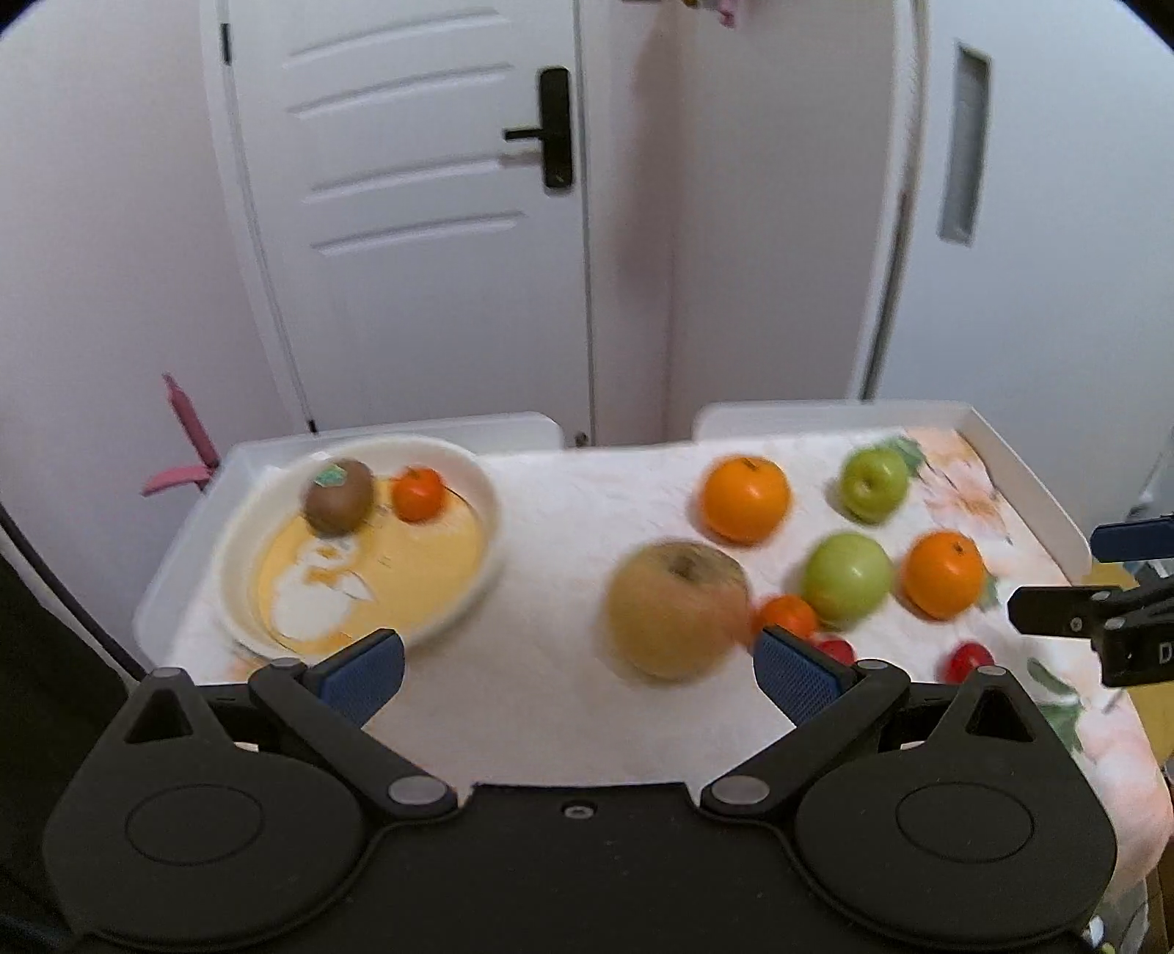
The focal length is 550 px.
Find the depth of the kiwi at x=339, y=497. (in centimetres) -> Close to 32.9 centimetres.
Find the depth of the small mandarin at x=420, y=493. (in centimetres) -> Close to 34.4 centimetres.
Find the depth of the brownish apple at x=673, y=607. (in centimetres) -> Close to 23.7 centimetres.
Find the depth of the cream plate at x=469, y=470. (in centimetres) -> Close to 36.3 centimetres.
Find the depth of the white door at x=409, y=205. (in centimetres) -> Close to 98.9 centimetres.
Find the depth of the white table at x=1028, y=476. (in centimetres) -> Close to 33.2 centimetres.
